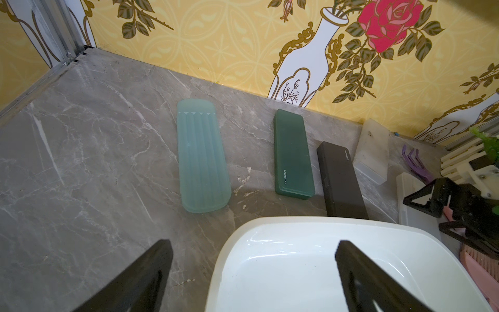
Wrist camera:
In this photo, is the black case at column 341, row 181 on the left or the right side of the gripper? -> right
To bring the pale teal case at column 202, row 156 to the black case at column 341, row 181, is the motion to the right or to the left in the image? -> right
Is the gap between the gripper fingertips and the dark green case at column 293, row 155 at most 100mm, measured in a straight line? Yes or no? -> no
